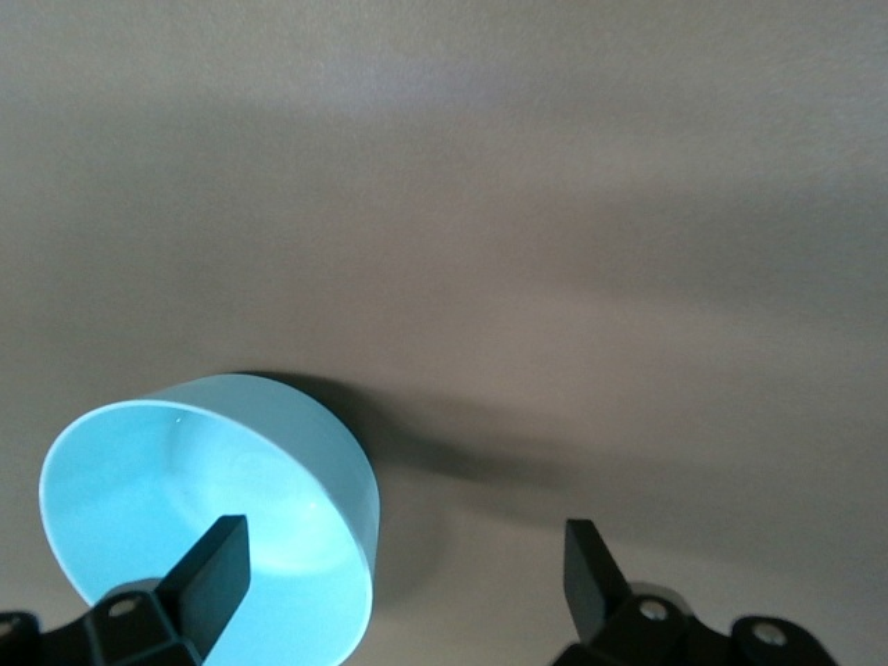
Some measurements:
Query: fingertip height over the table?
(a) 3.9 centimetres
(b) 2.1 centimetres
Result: a
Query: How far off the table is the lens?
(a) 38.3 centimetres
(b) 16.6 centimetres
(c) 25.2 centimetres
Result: b
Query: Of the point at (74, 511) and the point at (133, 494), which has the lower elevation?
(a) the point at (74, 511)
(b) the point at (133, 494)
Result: b
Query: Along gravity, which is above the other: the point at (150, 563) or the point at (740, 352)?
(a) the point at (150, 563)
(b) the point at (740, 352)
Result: a
